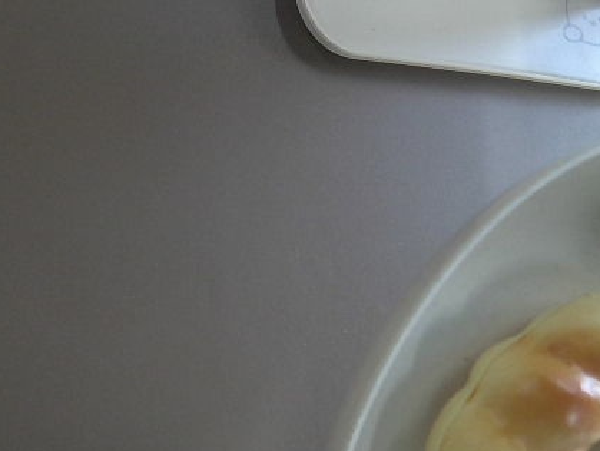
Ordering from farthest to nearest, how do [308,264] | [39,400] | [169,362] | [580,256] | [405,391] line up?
[308,264], [169,362], [39,400], [580,256], [405,391]

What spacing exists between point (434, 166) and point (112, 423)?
0.234 metres

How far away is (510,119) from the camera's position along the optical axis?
43.9 cm

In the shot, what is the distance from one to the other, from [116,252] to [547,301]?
7.57 inches

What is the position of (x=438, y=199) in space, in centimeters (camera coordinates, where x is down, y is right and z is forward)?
(-1.5, 8.3, 40.3)

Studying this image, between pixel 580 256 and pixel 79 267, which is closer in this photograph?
pixel 580 256

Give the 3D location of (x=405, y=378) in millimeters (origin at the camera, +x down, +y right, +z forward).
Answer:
(39, 27, 169)

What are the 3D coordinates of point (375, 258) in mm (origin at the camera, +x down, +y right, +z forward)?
(19, 42, 377)

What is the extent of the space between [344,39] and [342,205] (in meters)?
0.094

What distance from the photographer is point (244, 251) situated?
33.7 cm

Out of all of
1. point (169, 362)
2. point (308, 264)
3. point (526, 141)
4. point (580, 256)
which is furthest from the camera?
point (526, 141)

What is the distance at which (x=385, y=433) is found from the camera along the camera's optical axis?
0.168 meters

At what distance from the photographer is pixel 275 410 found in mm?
338

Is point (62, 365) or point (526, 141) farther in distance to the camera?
point (526, 141)

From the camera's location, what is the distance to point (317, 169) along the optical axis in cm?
36.4

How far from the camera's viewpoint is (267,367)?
0.338 m

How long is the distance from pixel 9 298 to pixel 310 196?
0.160 m

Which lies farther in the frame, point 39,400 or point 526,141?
point 526,141

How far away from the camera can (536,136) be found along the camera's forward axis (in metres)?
0.449

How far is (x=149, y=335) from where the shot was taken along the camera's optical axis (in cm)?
30.9

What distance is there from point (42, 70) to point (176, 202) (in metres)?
0.086

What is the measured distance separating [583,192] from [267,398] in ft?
0.654

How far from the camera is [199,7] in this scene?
338 mm
